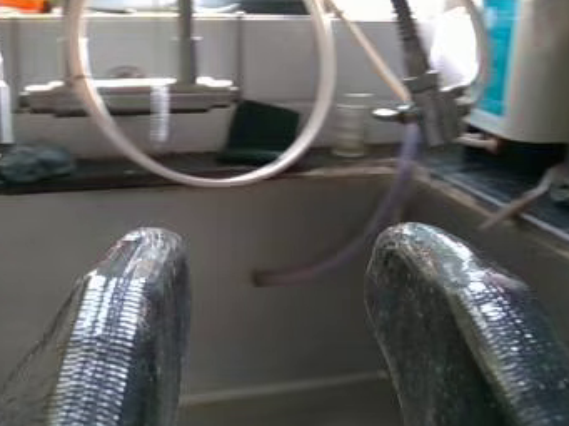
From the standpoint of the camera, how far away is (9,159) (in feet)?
1.764

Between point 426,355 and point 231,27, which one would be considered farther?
point 231,27

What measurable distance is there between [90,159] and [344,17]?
9.90 inches

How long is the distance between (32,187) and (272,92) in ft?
0.783

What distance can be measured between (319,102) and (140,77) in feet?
0.541

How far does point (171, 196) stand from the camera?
577 millimetres

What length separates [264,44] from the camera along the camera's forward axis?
613mm

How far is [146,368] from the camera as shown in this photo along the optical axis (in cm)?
6.4

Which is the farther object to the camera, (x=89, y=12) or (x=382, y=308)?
(x=89, y=12)

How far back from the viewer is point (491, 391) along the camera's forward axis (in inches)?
2.51

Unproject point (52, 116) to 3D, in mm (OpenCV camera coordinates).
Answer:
(-194, -81, 542)

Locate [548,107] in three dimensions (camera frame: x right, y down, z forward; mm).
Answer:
(213, -85, 551)

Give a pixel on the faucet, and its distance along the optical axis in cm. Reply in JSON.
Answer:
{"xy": [181, 25], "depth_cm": 55.4}

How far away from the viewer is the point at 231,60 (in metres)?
0.591

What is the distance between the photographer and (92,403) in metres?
0.058

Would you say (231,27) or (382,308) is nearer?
(382,308)

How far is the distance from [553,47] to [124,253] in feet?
1.684

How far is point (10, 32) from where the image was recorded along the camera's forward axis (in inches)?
21.13
